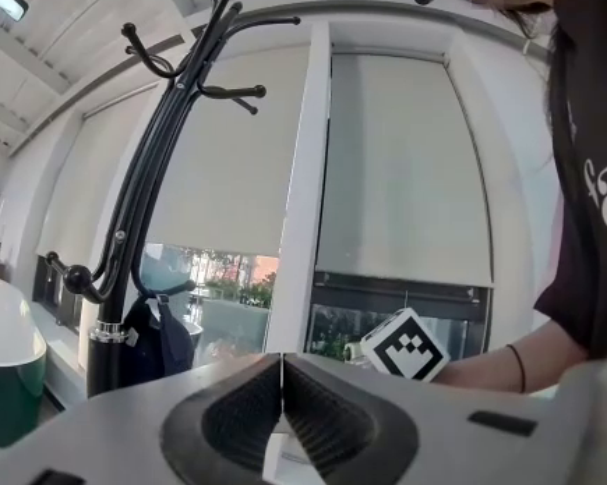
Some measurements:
Pixel (352, 56) sits 1.116m from the camera.
Pixel (306, 421) sits 0.080m from the camera.
The distance between the lens and pixel (445, 96) is 0.967m.
Pixel (187, 264) is at a depth of 1.052m.
The distance between the lens and pixel (233, 110) is 1.025m.
The vector from pixel (233, 110) to pixel (352, 56) has a length of 0.864m.
Pixel (204, 147) sits 0.982m from the camera.
Pixel (341, 336) has a depth from the camera of 0.842m.
